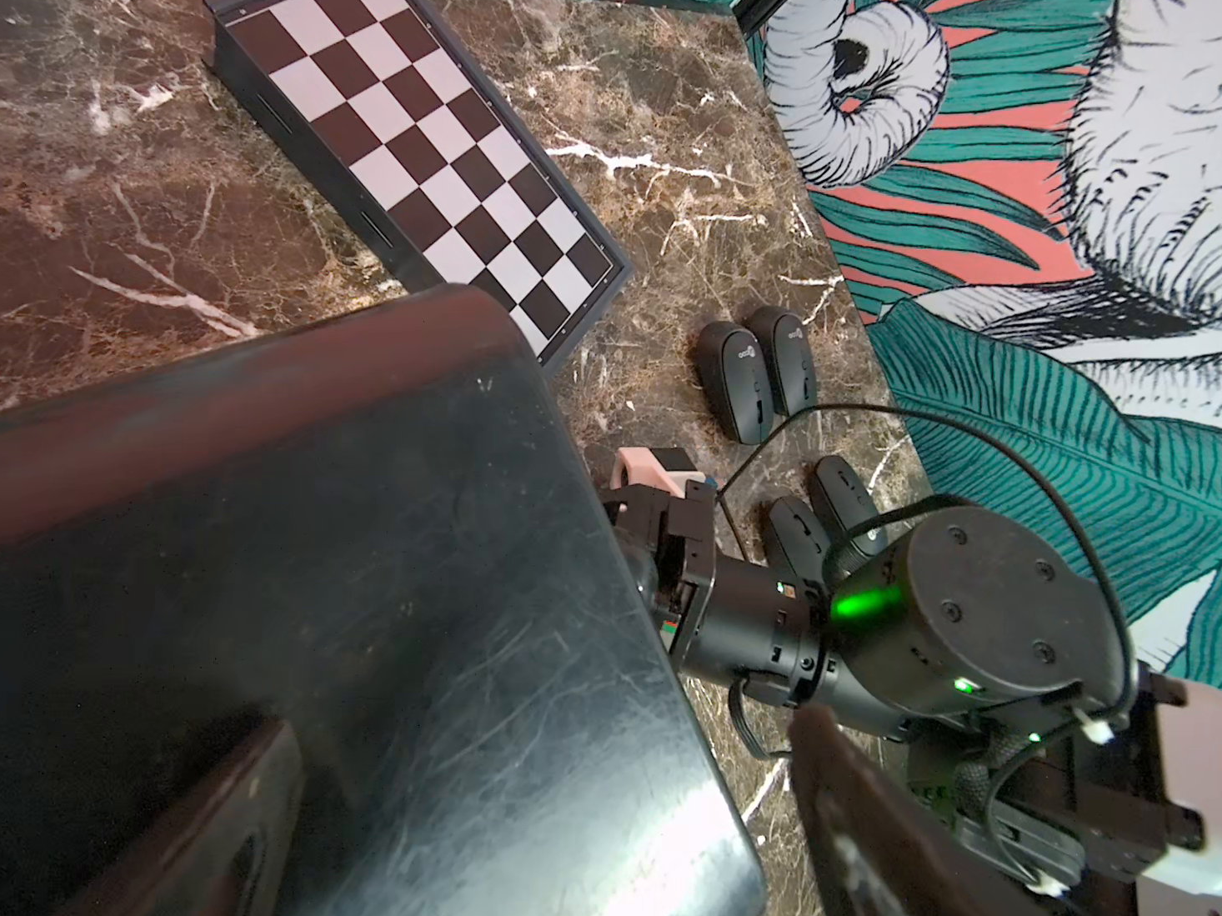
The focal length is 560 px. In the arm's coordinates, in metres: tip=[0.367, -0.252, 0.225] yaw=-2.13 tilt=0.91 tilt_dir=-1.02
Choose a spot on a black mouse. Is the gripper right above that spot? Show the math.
Black mouse: at (730, 362)
Going straight down, the gripper lands at: (480, 724)
Error right in the picture ≈ 0.267 m
Error up in the picture ≈ 0.197 m
Picture right, in the arm's axes = (cos(yaw), sin(yaw)) = (cos(-2.13), sin(-2.13)) = (-0.531, -0.848)
Picture up, in the arm's axes = (-sin(yaw), cos(yaw)) = (0.848, -0.531)
Move = error right × picture right + error up × picture up = 0.267 × (-0.531, -0.848) + 0.197 × (0.848, -0.531) = (0.025, -0.331) m
Target = tip + move = (0.367, -0.252) + (0.025, -0.331) = (0.392, -0.583) m
Length of the move = √(0.025² + (-0.331)²) = 0.332 m
Lined up (within 0.02 m)? 0.332 ≥ 0.02, so no
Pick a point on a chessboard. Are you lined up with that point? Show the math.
Chessboard: at (347, 39)
Going straight down, the gripper lands at: (480, 724)
Error right in the picture ≈ -0.030 m
Error up in the picture ≈ 0.309 m
Picture right, in the arm's axes = (cos(yaw), sin(yaw)) = (cos(-2.13), sin(-2.13)) = (-0.531, -0.848)
Picture up, in the arm's axes = (-sin(yaw), cos(yaw)) = (0.848, -0.531)
Move = error right × picture right + error up × picture up = -0.030 × (-0.531, -0.848) + 0.309 × (0.848, -0.531) = (0.278, -0.139) m
Target = tip + move = (0.367, -0.252) + (0.278, -0.139) = (0.645, -0.391) m
Length of the move = √(0.278² + (-0.139)²) = 0.311 m
Lined up (within 0.02 m)? 0.311 ≥ 0.02, so no
